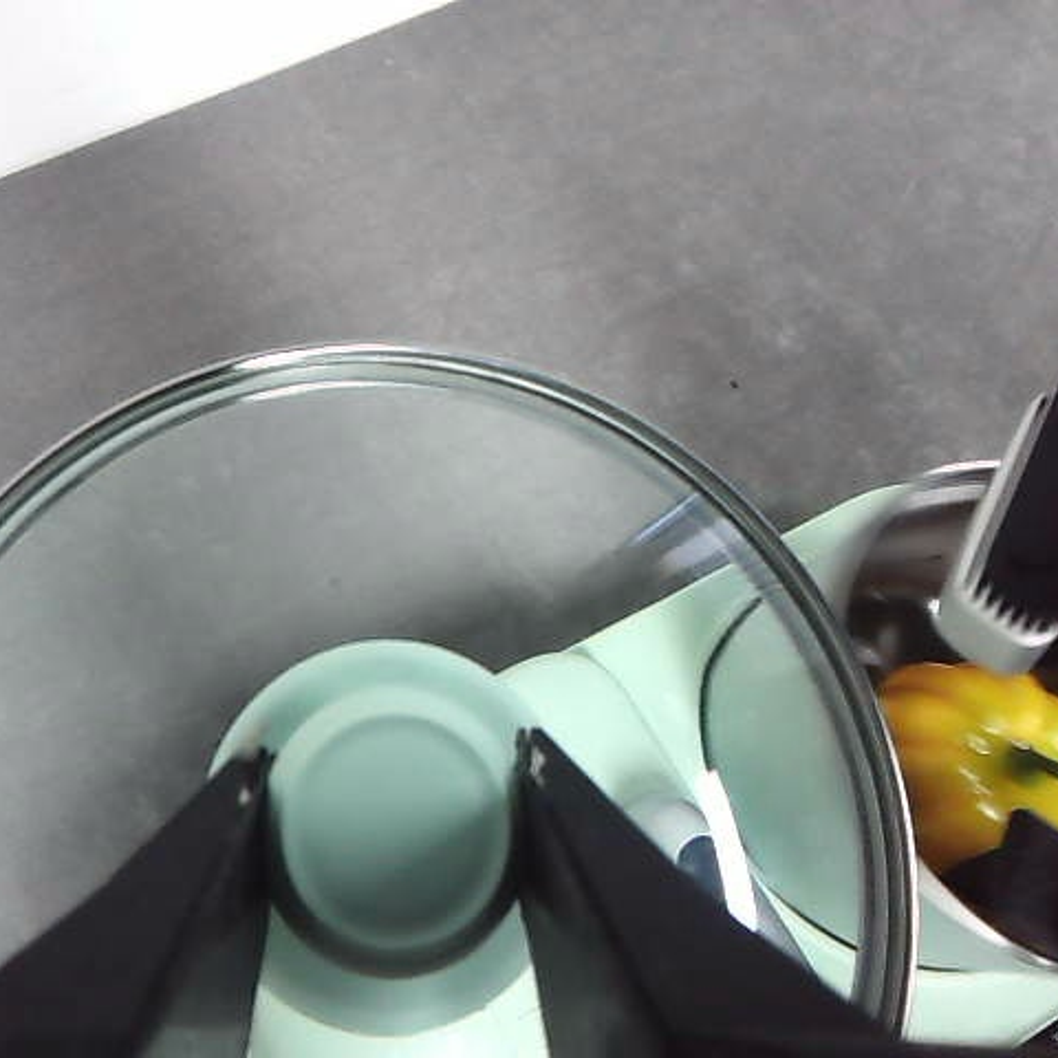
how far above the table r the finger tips ~0.311 m
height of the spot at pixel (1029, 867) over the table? ~0.137 m
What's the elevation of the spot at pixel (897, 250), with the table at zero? ~0.000 m
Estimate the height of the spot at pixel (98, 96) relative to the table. ~0.029 m
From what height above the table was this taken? ~0.436 m
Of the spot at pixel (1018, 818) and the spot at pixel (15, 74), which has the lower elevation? the spot at pixel (15, 74)
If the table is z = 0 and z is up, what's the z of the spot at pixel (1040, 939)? ~0.137 m
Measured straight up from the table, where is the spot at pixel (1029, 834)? ~0.137 m
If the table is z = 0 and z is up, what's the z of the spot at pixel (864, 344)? ~0.000 m
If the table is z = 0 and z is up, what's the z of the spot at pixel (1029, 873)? ~0.137 m
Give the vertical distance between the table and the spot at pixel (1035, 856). ~0.137 m
